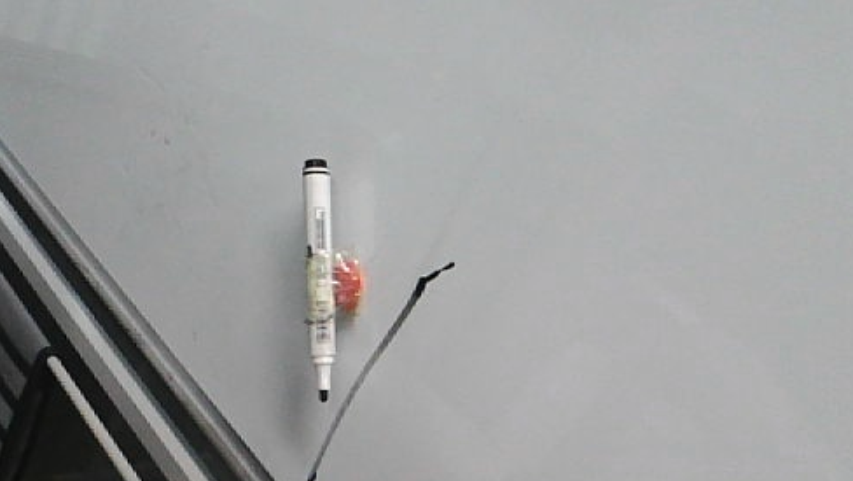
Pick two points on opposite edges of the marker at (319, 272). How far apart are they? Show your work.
True size ~ 13.4 cm
Edges: (315, 159), (325, 400)
Size in the image = sqrt((325 - 315)**2 + (400 - 159)**2) = 241 px
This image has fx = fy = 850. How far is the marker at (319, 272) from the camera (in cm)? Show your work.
Distance from the camera = focal length * true size / size in the image = 850 * 13.4 / 241 = 47.3 cm
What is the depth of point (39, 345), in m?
0.730
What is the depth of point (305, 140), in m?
0.512
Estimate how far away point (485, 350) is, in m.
0.429
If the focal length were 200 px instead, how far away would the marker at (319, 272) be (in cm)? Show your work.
Distance from the camera = focal length * true size / size in the image = 200 * 13.4 / 241 = 11.1 cm
